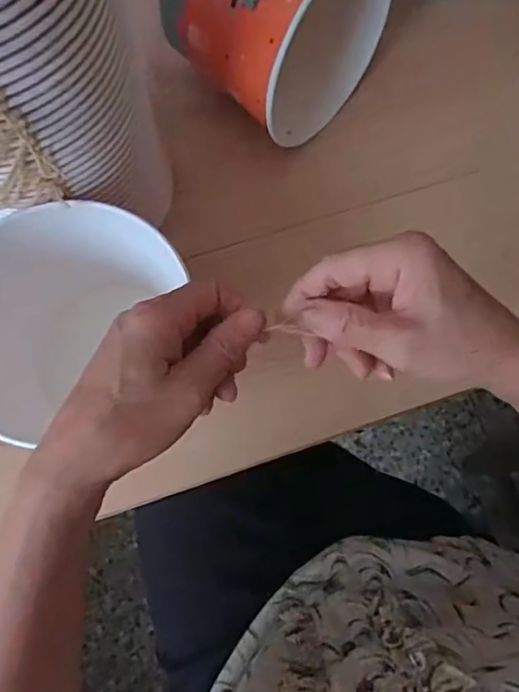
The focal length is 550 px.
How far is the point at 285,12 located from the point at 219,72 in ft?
0.283

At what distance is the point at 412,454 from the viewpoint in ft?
3.545

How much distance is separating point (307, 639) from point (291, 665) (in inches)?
0.88

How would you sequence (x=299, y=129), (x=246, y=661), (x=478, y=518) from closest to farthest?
(x=246, y=661) → (x=299, y=129) → (x=478, y=518)

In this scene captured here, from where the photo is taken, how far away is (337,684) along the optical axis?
347mm

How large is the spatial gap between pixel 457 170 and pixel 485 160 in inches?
1.02

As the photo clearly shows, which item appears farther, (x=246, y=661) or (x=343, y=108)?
(x=343, y=108)

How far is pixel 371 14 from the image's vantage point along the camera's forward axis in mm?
476

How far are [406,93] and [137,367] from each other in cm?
41.9

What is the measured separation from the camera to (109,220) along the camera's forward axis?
1.240 feet

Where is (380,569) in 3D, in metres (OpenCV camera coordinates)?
(0.100, 0.185, 0.453)

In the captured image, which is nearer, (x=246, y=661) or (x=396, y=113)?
(x=246, y=661)

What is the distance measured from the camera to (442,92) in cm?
52.9

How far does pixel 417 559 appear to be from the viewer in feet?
1.451

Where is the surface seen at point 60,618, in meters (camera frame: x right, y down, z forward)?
(-0.102, 0.140, 0.286)

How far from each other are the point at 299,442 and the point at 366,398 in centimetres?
7.0

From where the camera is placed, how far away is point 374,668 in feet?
1.124

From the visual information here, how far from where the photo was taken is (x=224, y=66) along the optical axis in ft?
1.491

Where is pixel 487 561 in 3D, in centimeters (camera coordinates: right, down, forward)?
(19.1, 18.0, 45.6)

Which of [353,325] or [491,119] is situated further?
[491,119]

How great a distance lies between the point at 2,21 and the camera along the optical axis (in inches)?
9.75

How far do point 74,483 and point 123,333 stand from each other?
3.02 inches

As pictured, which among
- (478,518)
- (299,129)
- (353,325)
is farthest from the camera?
(478,518)
